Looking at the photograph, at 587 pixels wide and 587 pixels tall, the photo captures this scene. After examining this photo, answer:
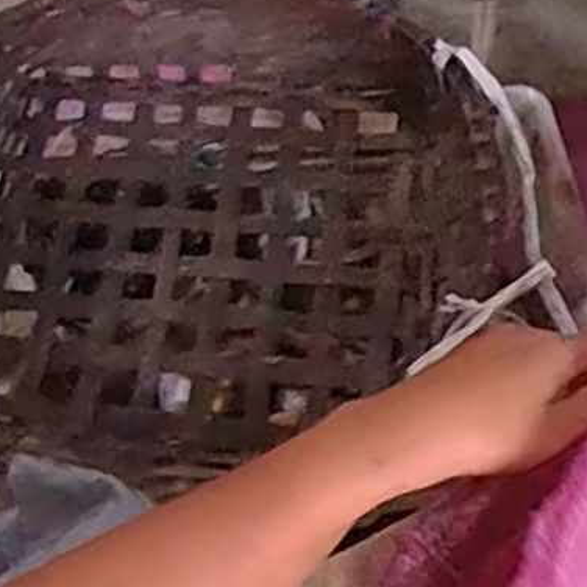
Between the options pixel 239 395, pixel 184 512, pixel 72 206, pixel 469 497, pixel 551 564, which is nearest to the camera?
pixel 551 564

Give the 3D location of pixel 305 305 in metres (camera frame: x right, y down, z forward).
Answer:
(0.008, 0.009, 0.730)

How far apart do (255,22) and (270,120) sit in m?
0.082

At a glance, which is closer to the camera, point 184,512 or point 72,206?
point 184,512

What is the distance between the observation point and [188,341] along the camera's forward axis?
2.367ft

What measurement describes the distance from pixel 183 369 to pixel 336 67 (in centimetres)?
29.1

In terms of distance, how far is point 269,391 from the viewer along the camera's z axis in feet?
2.299

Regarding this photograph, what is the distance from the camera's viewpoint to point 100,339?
28.40 inches

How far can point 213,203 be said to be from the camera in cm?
77.5

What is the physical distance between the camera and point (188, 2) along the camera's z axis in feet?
2.617

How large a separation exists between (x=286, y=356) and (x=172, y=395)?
93 millimetres

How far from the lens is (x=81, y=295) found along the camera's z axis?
2.417ft

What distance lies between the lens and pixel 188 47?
81.6 centimetres

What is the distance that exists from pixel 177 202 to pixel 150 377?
6.25 inches

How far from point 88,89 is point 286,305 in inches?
10.59

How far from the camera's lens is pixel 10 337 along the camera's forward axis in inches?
28.03

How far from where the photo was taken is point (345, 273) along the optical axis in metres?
0.746

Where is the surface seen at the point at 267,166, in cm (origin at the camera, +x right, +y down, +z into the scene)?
(-2.2, -10.4, 79.7)

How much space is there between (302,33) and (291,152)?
0.334 feet

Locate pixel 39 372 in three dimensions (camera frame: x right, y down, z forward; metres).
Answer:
(-0.184, 0.057, 0.700)

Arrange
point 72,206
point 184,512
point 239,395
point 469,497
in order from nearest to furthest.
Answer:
1. point 184,512
2. point 469,497
3. point 239,395
4. point 72,206

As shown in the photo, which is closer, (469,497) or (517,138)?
(469,497)

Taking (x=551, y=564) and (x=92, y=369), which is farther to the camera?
(x=92, y=369)
